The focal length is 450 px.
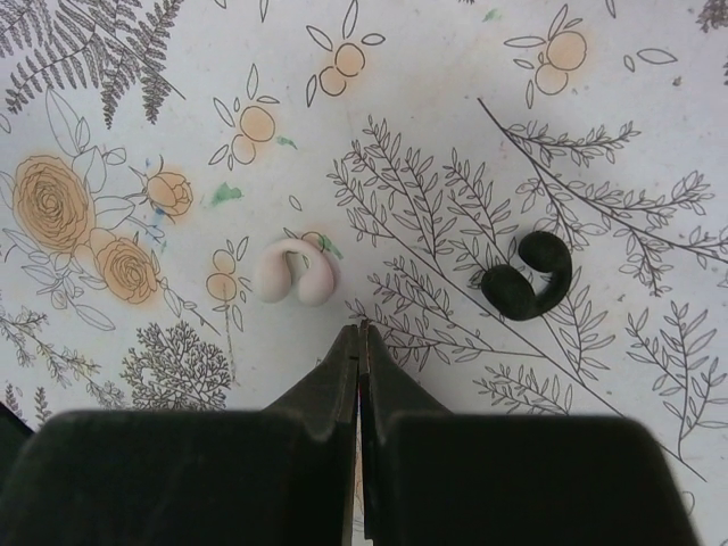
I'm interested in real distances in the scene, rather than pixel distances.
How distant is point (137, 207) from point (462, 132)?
0.122 meters

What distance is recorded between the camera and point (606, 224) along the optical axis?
5.05 inches

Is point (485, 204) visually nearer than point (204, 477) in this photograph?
No

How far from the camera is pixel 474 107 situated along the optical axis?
12.9cm

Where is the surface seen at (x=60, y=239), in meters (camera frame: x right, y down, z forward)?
(-0.125, -0.016, 0.182)

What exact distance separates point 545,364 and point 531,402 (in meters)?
0.015

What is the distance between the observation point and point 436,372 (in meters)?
0.155

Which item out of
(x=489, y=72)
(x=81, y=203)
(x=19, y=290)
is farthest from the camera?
(x=19, y=290)

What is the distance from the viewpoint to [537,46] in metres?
0.121

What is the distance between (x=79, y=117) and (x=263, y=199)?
0.079 metres

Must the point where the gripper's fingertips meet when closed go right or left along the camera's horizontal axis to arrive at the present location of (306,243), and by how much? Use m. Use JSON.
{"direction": "left", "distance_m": 0.019}

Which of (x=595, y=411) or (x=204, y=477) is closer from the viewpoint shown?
(x=204, y=477)

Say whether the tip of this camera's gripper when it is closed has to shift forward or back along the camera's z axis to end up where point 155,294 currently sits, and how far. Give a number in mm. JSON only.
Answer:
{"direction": "forward", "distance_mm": 28}

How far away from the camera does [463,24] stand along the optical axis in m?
0.124

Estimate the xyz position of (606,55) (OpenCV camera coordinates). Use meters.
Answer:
(0.064, -0.059, 0.117)

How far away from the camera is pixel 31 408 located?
21.7cm

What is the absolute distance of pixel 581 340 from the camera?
13.9cm

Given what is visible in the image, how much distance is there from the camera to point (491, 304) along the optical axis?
0.433ft

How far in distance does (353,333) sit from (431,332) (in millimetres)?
30

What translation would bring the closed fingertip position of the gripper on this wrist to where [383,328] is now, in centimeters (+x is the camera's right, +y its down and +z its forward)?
(0.8, -0.2, 0.7)

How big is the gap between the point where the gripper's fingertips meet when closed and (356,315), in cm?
1.0

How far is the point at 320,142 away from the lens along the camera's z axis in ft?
0.471

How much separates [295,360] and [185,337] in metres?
0.048

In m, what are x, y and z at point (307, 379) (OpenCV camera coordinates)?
(-0.012, 0.022, 0.097)

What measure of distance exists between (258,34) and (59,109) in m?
0.086

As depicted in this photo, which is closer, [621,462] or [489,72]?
[621,462]

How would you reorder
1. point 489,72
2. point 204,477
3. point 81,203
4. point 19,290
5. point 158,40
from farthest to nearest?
point 19,290, point 81,203, point 158,40, point 489,72, point 204,477
